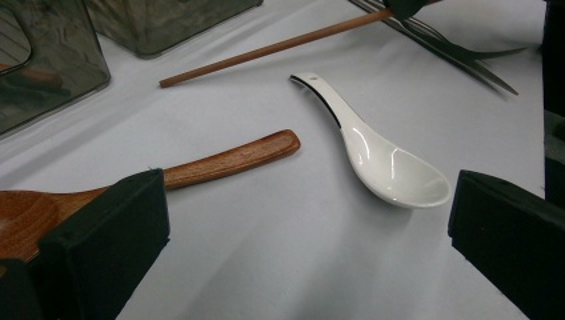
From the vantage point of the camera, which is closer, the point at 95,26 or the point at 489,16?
the point at 95,26

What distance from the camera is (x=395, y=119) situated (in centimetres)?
20.1

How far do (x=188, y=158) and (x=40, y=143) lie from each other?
0.251 ft

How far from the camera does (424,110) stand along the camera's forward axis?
0.696 ft

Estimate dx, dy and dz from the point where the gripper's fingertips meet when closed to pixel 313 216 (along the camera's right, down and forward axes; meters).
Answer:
(0.006, 0.022, 0.031)

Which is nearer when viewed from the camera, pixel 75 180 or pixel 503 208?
pixel 503 208

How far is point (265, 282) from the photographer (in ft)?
0.397

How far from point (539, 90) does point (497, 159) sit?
4.84 inches

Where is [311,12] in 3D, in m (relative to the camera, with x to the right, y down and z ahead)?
(0.030, -0.148, 0.291)

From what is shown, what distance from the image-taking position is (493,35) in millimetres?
317

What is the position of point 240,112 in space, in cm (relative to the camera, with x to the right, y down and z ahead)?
(-2.6, -3.0, 18.4)

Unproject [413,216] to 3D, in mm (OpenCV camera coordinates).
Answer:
(70, 30, 152)

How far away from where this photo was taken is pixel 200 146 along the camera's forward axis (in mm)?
163

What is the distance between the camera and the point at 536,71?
276 mm

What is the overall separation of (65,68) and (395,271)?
20.0cm

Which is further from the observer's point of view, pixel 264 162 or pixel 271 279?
pixel 264 162

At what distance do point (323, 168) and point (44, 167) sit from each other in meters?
0.143

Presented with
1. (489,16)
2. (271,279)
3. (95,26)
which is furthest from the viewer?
(489,16)

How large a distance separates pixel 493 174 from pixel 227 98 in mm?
177

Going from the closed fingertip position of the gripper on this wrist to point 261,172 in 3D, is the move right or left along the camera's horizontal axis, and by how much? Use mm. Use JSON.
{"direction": "left", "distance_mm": 21}

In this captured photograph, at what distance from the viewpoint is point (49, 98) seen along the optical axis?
15.8 centimetres

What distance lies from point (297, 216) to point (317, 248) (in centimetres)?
1.8

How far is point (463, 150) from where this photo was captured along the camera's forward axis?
19.0 cm

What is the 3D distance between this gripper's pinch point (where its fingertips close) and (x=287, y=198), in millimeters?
39

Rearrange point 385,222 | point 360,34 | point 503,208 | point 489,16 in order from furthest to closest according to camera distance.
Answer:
point 489,16 > point 360,34 > point 385,222 > point 503,208

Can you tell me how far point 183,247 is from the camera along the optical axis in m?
0.126

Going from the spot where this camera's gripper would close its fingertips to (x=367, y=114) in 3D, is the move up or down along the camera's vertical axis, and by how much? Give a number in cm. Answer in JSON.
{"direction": "up", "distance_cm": 3.8}
